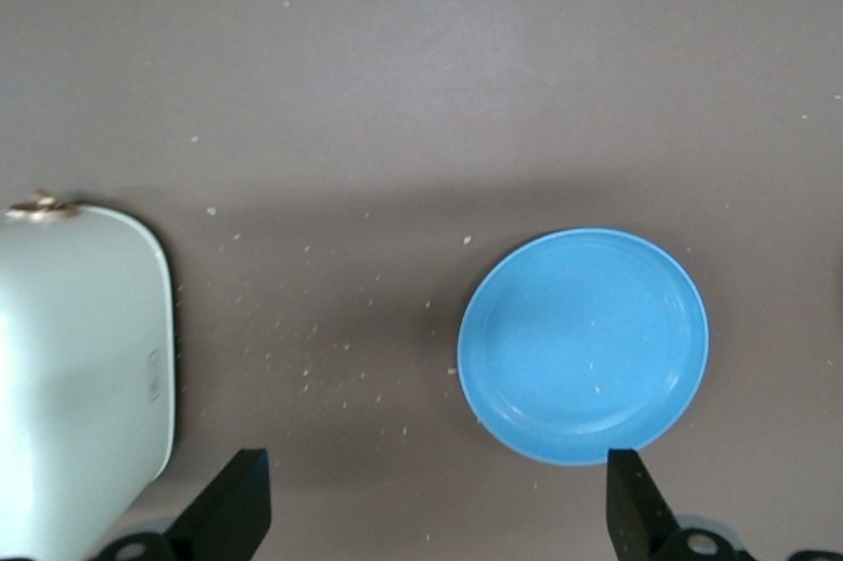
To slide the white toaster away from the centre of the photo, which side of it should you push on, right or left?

right

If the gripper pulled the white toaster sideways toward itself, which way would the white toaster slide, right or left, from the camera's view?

right

